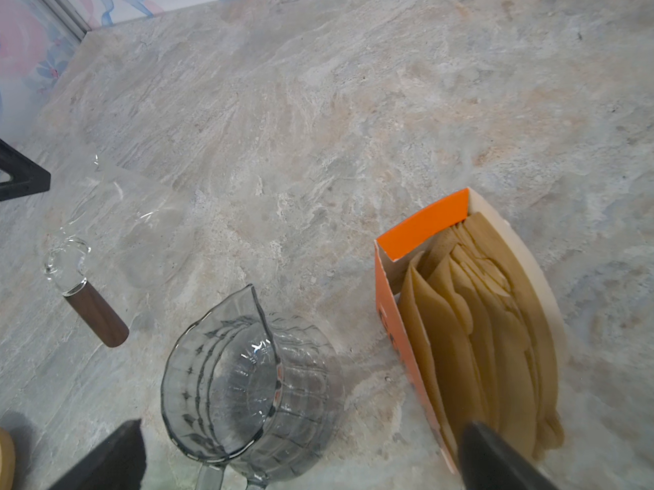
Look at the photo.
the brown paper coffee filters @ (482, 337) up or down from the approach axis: Down
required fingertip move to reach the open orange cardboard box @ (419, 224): Right 6.1 cm / up 2.2 cm / forward 9.3 cm
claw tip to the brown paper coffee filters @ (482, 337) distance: 11.5 cm
